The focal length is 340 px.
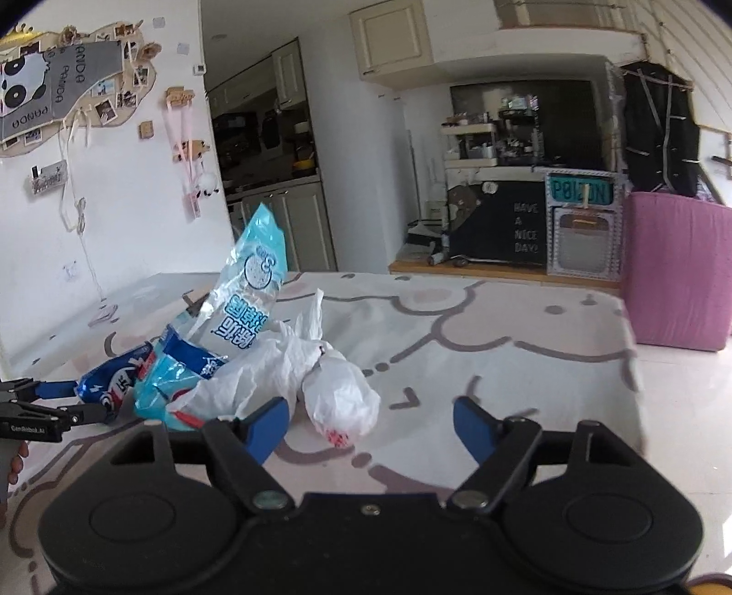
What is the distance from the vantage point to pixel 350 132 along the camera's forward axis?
192.8 cm

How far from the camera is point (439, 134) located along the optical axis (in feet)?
6.773

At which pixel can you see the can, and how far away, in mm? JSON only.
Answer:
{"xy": [114, 377], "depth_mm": 260}

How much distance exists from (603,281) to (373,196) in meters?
1.476

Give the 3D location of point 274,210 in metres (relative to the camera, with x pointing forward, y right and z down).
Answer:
(2.548, -0.798, -0.848)

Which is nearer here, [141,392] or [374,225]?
[141,392]

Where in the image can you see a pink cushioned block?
(677,270)

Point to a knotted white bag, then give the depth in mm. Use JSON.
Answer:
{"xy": [341, 396], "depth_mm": 209}

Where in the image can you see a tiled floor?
(686, 402)

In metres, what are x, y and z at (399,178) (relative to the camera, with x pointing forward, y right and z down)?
(2.198, 0.172, -0.951)

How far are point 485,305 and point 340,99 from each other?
6.603ft

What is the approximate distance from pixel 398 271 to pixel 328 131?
1.050m

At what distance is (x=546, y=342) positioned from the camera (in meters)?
0.305

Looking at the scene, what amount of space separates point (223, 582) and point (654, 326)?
1889mm

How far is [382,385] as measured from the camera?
290 millimetres

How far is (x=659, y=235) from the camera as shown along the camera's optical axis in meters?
1.131

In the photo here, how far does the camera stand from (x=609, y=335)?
0.284m

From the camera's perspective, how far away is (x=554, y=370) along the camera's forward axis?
0.264 meters

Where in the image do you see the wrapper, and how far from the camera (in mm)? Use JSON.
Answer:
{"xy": [242, 302], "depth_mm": 282}

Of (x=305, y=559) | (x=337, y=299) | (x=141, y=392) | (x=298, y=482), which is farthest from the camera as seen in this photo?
(x=337, y=299)

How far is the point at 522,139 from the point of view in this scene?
162.1 centimetres

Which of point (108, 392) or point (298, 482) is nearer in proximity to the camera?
point (298, 482)
